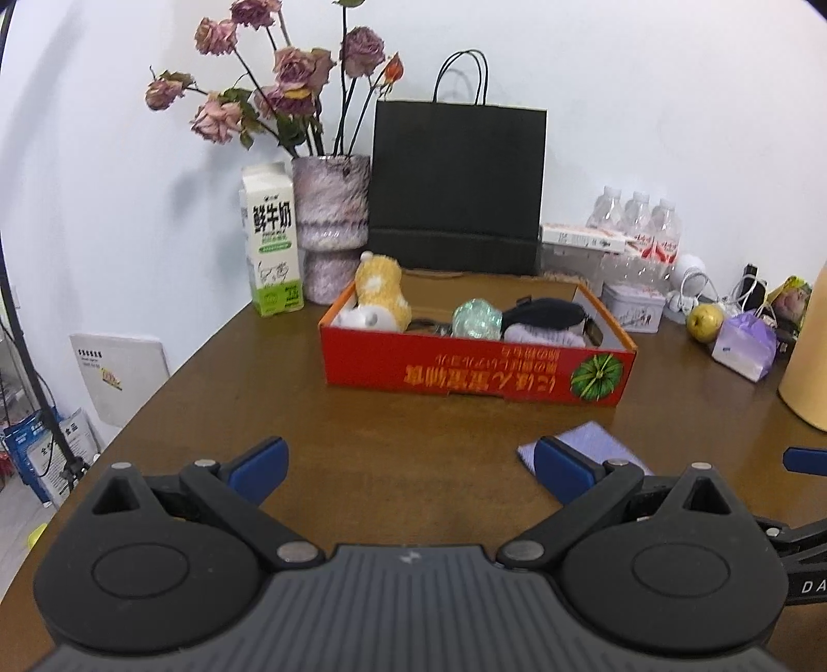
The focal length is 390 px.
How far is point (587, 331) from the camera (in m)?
0.49
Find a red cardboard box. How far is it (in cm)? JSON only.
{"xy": [475, 364], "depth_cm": 37.4}
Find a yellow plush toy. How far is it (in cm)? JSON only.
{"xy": [382, 288], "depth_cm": 45.2}
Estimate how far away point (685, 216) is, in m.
0.59
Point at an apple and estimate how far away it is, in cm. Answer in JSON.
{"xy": [704, 319], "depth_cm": 50.8}
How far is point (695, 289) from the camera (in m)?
0.59
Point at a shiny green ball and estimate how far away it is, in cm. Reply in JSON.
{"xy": [477, 319], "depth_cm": 42.7}
